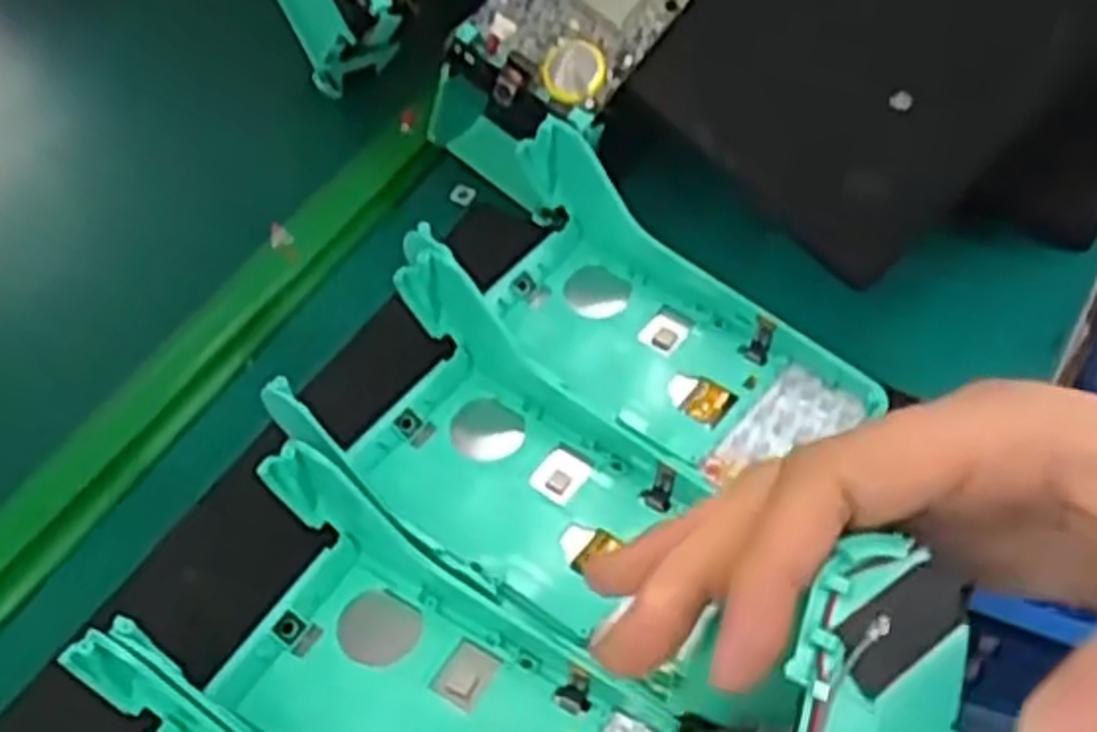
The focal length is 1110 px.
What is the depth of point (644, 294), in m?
0.384
